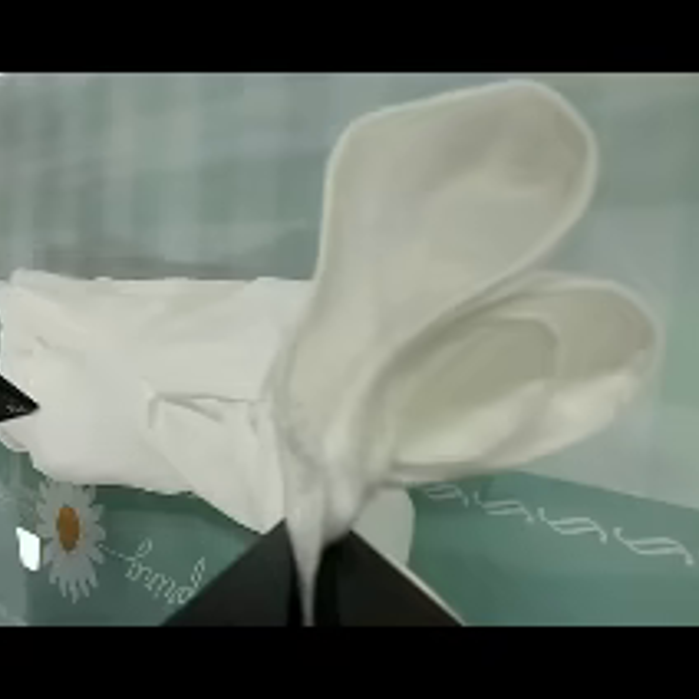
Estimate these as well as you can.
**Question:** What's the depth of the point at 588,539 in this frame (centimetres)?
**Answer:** 32.7 centimetres

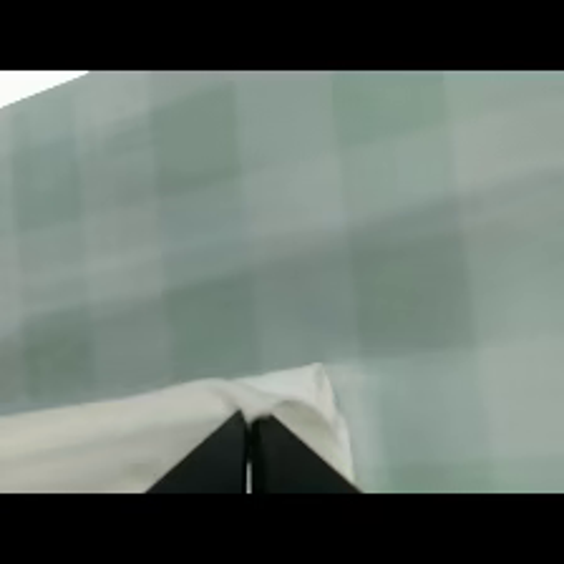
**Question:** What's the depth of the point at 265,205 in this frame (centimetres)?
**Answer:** 22.7 centimetres

